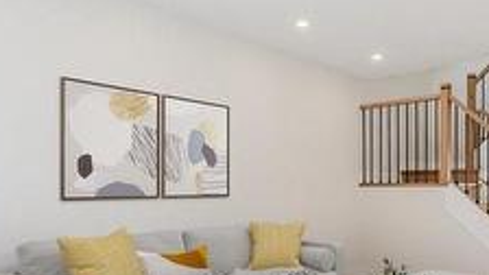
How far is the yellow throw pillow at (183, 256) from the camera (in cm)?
338.3
